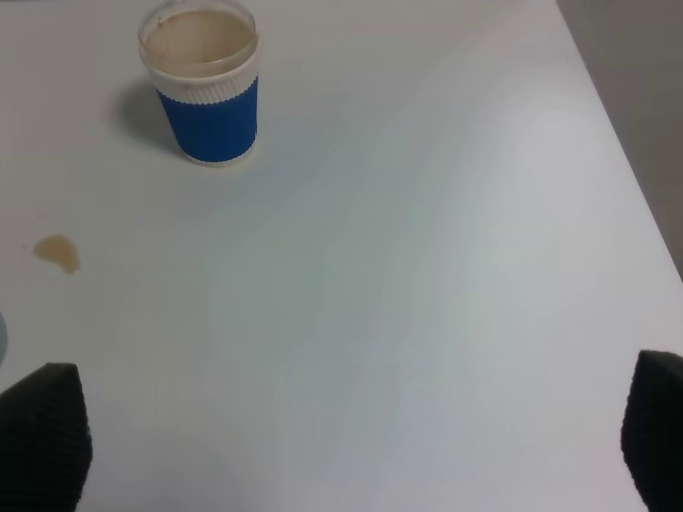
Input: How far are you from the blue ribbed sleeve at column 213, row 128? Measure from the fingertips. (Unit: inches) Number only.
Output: 13.5
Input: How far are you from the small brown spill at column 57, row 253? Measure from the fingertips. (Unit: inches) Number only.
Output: 13.6
